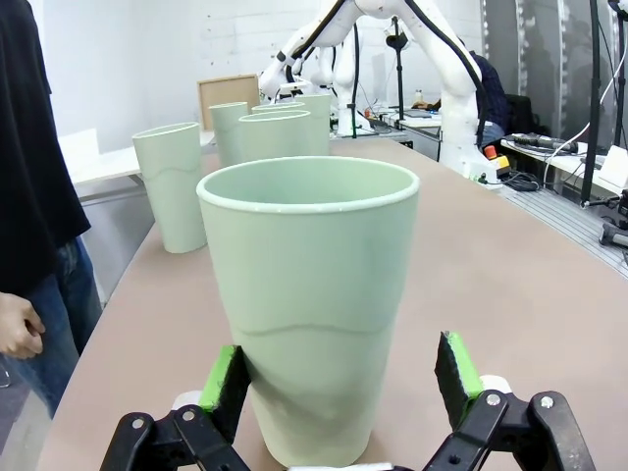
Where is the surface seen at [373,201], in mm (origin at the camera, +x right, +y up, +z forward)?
(15, 11, 93)

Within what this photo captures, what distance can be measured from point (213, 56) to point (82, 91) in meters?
1.799

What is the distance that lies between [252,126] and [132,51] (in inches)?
131.94

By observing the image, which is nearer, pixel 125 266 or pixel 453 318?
pixel 453 318

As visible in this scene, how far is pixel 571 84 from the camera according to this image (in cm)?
265.0

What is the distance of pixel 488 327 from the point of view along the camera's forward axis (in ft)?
0.930

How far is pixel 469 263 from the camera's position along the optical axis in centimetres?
38.2

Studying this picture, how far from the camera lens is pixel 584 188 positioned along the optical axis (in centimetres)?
63.7

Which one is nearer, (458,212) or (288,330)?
(288,330)

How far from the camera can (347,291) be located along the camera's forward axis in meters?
0.103

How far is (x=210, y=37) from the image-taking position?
3.127m

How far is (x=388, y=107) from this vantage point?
2.970 meters

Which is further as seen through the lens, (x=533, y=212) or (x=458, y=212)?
(x=533, y=212)

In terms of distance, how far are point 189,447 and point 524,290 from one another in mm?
348

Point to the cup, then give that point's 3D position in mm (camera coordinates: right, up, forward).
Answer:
(314, 305), at (-1, -18, 103)

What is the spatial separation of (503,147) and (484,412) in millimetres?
1439

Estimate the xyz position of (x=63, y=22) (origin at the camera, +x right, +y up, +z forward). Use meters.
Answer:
(-1.504, 1.312, 1.416)

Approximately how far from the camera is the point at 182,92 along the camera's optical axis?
3.277 m
